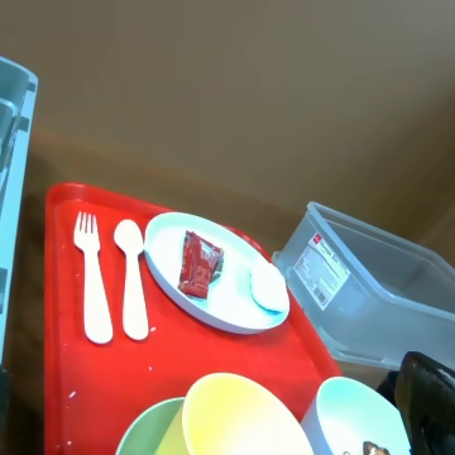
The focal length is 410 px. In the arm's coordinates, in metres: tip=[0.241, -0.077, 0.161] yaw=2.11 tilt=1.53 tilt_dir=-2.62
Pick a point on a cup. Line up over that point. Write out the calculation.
Cup: at (253, 417)
Spot straight below the gripper: below the picture
Error right in the picture ≈ 0.090 m
Error up in the picture ≈ 0.086 m
Picture right, in the arm's axes = (cos(yaw), sin(yaw)) = (cos(2.11), sin(2.11)) = (-0.513, 0.858)
Picture up, in the arm's axes = (-sin(yaw), cos(yaw)) = (-0.858, -0.513)
Move = error right · picture right + error up · picture up = 0.090 · (-0.513, 0.858) + 0.086 · (-0.858, -0.513) = (-0.120, 0.033) m
Goal = tip + move = (0.241, -0.077) + (-0.120, 0.033) = (0.121, -0.044) m
Length of the move = √((-0.120)² + 0.033²) = 0.124 m
Already lined up (within 0.02 m)? 0.124 ≥ 0.02, so no
